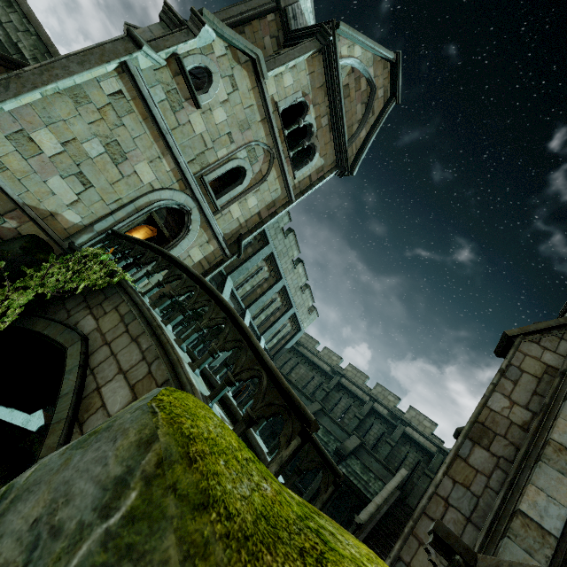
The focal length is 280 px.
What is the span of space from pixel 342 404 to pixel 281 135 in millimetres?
21401

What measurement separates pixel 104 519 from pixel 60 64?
409 inches

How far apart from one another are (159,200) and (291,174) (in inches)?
261

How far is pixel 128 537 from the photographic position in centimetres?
66

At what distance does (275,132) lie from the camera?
483 inches

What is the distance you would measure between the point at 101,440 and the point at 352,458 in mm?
21316

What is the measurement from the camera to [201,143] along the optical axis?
34.4 feet

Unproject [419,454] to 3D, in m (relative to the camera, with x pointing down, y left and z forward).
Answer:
(12.49, -9.91, 20.66)

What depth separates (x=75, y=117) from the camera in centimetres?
775

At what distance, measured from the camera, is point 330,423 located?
20656 mm

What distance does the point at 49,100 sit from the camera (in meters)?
7.29

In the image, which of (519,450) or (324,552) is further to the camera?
(519,450)

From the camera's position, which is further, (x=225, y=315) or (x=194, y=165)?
(x=194, y=165)

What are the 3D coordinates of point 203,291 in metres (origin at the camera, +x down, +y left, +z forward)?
(0.18, 1.69, 5.98)

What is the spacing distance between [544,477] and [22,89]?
13043 mm

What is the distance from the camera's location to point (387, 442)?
69.3 ft

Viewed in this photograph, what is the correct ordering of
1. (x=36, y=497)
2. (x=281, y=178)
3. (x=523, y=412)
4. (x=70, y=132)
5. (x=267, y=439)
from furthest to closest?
(x=267, y=439), (x=281, y=178), (x=70, y=132), (x=523, y=412), (x=36, y=497)

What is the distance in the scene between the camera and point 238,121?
11.1 m

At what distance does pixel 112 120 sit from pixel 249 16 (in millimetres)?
8257

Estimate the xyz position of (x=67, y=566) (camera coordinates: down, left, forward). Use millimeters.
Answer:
(612, 466, 613)

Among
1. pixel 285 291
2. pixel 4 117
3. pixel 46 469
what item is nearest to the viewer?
pixel 46 469

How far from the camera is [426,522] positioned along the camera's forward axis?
4672 mm

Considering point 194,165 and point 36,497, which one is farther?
point 194,165
